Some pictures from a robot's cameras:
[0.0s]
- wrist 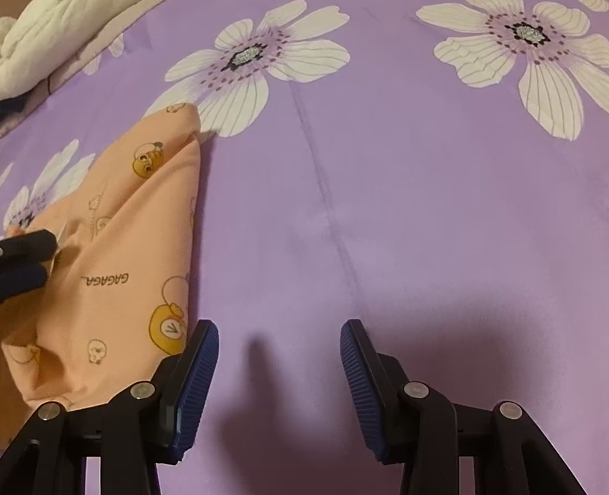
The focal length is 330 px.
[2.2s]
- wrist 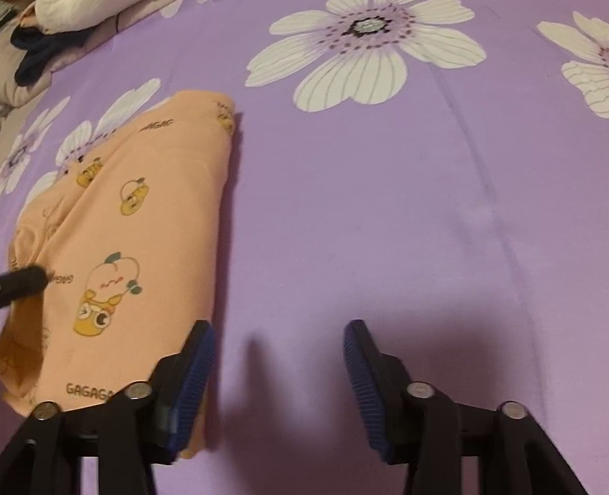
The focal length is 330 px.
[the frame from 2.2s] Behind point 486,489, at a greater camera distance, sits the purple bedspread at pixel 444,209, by 10.7 cm.
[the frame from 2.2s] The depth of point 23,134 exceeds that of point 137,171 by 26.8 cm.
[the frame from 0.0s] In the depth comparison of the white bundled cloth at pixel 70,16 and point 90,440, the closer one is point 90,440.
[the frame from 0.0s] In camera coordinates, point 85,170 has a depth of 29.2 cm.
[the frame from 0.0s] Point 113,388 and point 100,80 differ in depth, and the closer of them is point 113,388.
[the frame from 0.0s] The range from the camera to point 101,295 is 14.9 cm.
